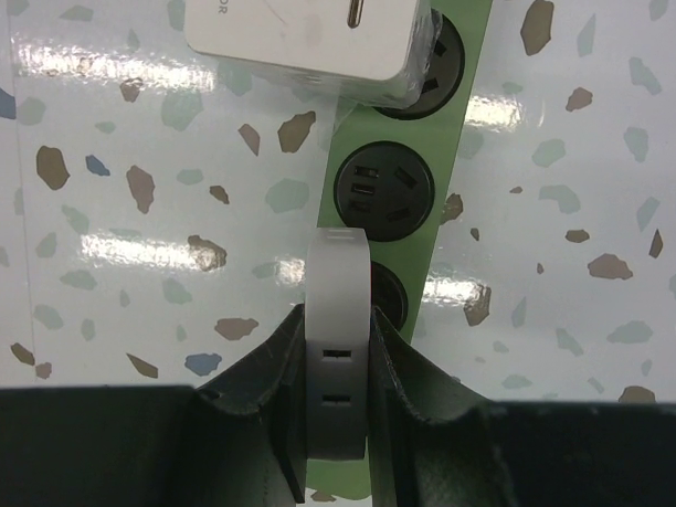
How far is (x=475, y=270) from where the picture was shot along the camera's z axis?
198mm

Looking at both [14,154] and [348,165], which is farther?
[14,154]

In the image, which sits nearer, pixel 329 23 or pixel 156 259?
pixel 329 23

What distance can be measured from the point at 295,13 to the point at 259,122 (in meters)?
0.090

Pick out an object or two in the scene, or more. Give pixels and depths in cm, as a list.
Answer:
- white plug (337, 284): 11.7 cm
- green power strip (445, 130): 15.4 cm

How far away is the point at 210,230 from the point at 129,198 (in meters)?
0.039

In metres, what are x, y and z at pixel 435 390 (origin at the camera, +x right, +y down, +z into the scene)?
(0.018, 0.025, 0.078)

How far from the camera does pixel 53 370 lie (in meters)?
0.219

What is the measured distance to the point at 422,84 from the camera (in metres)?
0.148

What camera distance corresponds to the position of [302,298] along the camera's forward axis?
0.669 ft

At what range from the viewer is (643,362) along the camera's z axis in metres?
0.206

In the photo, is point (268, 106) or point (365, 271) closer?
point (365, 271)

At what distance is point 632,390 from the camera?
21.0cm

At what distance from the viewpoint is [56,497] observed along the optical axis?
0.098 feet

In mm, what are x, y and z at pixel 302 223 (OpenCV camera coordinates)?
(-16, -13, 196)

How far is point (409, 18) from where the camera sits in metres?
0.098

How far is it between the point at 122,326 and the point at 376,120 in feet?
0.511

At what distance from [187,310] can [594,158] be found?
0.196 meters
